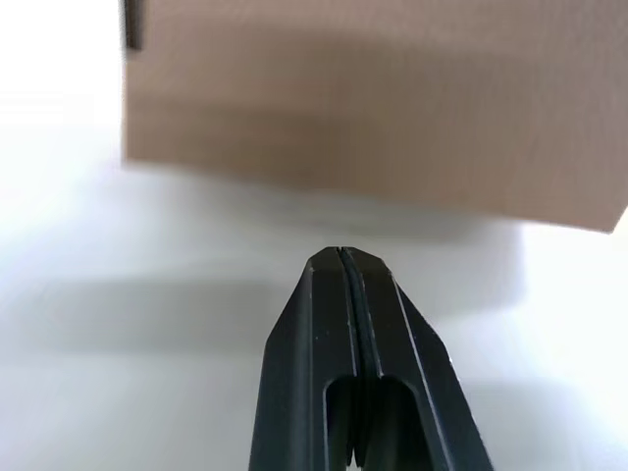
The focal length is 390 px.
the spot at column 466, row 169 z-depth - 8 centimeters
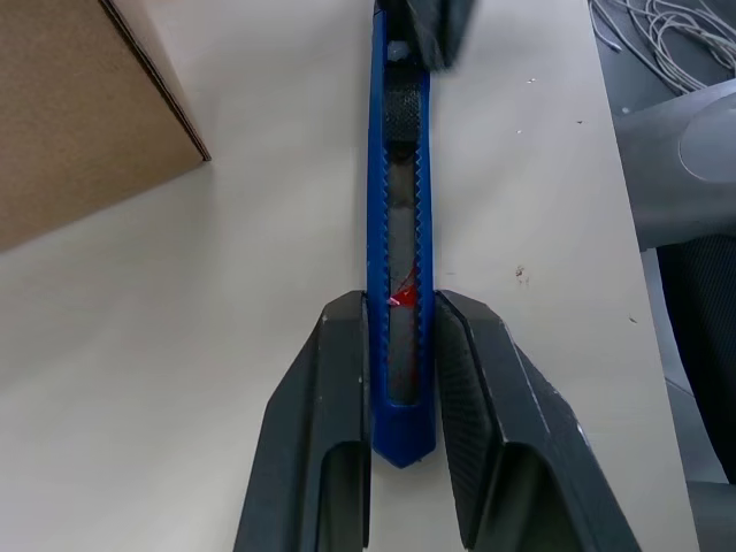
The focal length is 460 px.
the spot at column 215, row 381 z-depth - 10 centimeters
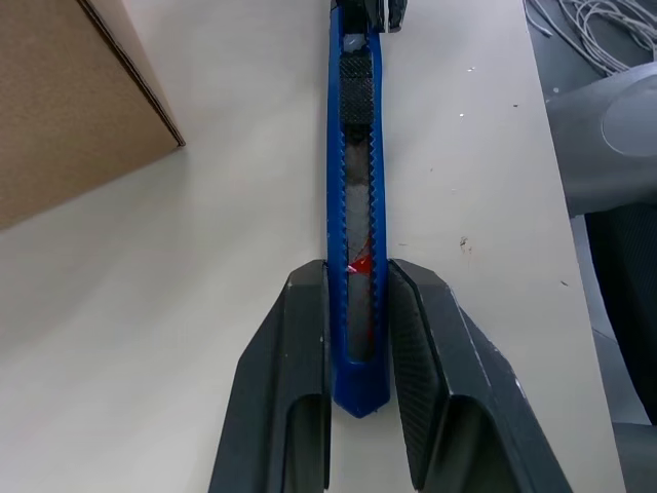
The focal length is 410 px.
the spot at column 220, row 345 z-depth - 10 centimeters
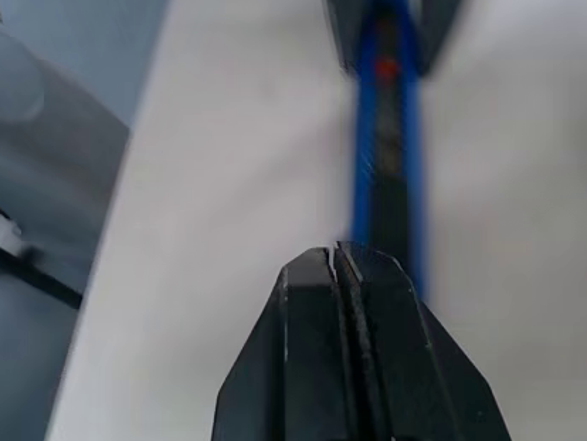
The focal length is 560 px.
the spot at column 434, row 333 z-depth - 7 centimeters
